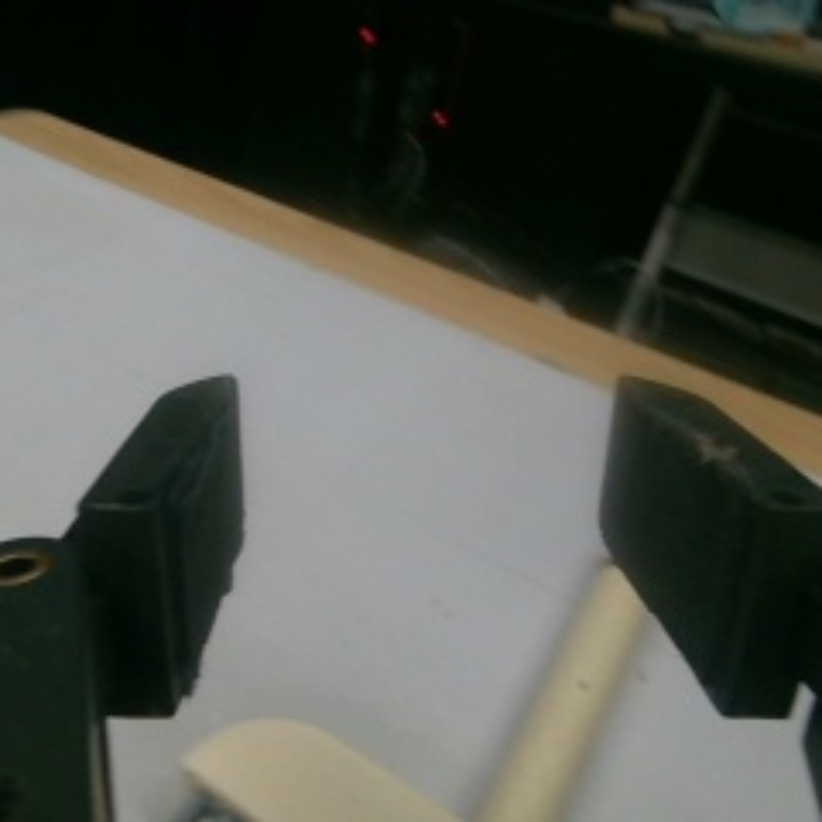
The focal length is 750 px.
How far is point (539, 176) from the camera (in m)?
1.848
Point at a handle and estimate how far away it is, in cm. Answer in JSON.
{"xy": [566, 703], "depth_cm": 22.7}
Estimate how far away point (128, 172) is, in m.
0.591
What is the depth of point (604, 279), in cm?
178.7
